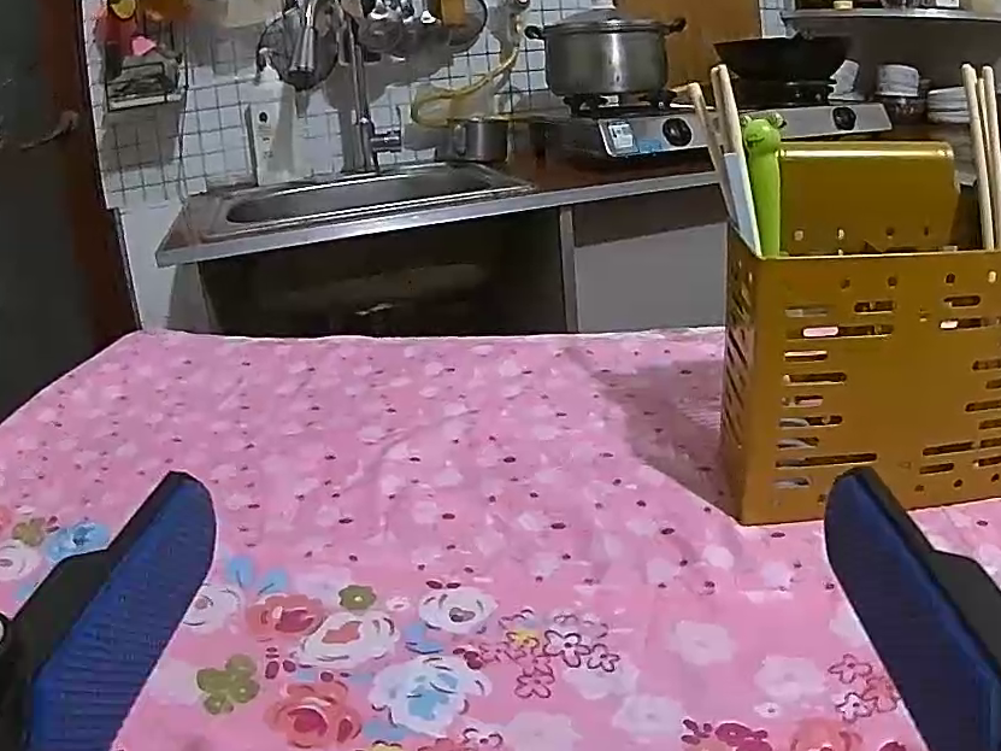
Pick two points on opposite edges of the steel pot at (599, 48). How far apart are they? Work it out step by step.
Actual span ≈ 16.2 cm
Opposite edges: (603, 10), (611, 95)
Apparent span = sqrt((611 - 603)^2 + (95 - 10)^2) = 85 px
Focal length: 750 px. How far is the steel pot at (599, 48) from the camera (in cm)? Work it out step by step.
Distance from the camera = focal length * actual span / apparent span = 750 * 16.2 / 85 = 142.9 cm
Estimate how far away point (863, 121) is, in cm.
140.6
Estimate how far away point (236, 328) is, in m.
1.123
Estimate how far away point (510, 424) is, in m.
0.429
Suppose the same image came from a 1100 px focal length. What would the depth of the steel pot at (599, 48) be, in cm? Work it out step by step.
Distance from the camera = focal length * actual span / apparent span = 1100 * 16.2 / 85 = 209.6 cm
